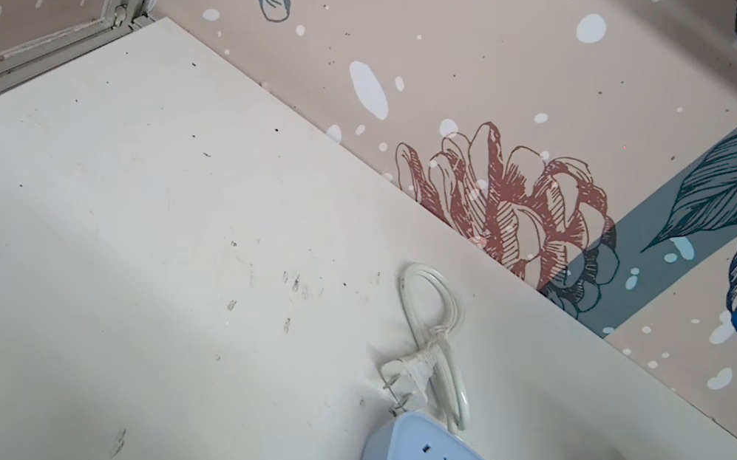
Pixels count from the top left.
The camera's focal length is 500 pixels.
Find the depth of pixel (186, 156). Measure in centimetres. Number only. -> 36.2
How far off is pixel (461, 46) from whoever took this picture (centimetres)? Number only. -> 52.3
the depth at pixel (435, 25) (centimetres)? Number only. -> 51.5
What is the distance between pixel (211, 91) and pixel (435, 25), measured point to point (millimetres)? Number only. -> 228
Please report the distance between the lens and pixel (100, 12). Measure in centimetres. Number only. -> 48.2
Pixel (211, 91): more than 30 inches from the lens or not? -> No.
